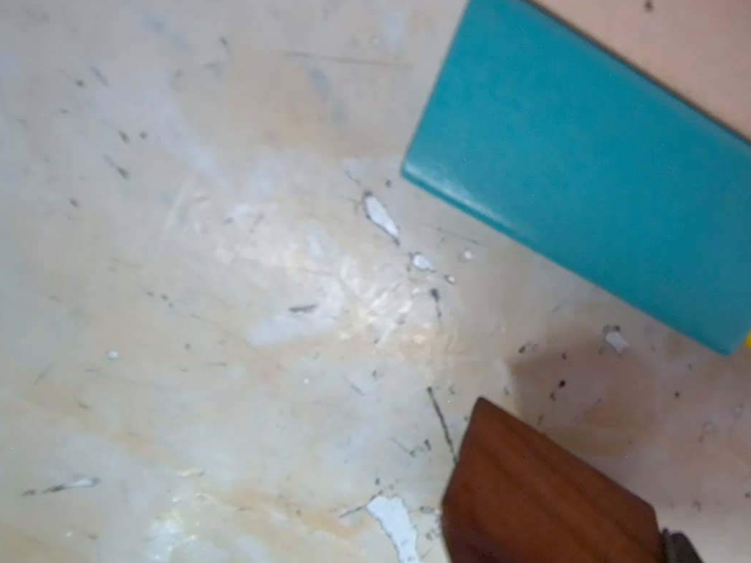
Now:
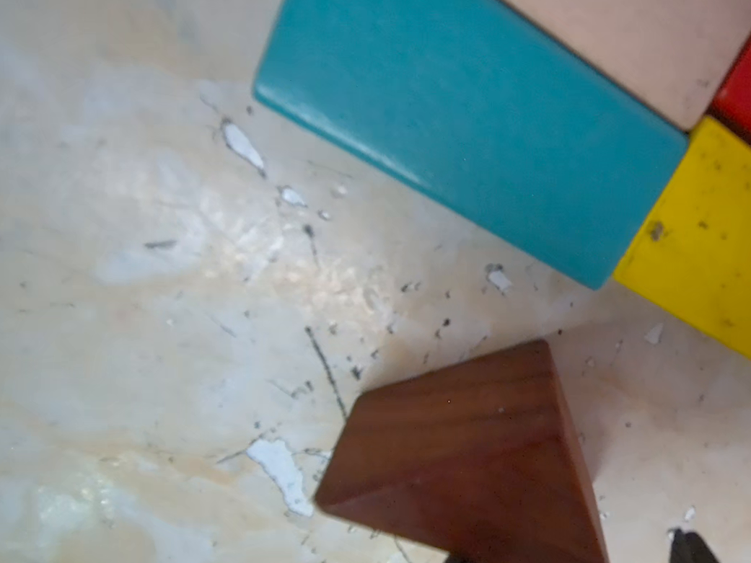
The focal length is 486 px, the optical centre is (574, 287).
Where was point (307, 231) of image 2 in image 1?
[433, 294]
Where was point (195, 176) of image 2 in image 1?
[337, 245]
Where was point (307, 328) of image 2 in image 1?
[428, 388]
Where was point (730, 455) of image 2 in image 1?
out of view
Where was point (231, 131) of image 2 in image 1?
[371, 203]
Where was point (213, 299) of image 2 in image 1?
[346, 360]
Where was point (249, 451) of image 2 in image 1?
[368, 507]
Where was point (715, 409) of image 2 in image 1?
out of view
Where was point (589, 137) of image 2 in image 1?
[725, 200]
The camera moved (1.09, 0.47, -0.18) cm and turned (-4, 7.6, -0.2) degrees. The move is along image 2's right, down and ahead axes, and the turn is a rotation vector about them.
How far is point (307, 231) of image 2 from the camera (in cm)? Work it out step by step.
Same point in image 1: (433, 294)
Lens distortion: small
Without the rotation = (433, 294) rotated by (4, -7.6, 0.2) degrees = (360, 259)
Parallax in x = 360 − 307 = 53 px
Pixels from centre = 360 − 574 = -214 px
Depth = (focal length × move right − pixels from centre × move ahead) / parallax = (486 × 1.09 − (-214) × (-0.18)) / 53 = (529.74 − 38.52) / 53 = 491.22 / 53 = 9.3 cm
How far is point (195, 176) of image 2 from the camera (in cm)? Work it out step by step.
Same point in image 1: (337, 245)
Lens distortion: small, but non-square pixels can throw off triangulation
Depth ≈ 8.6 cm
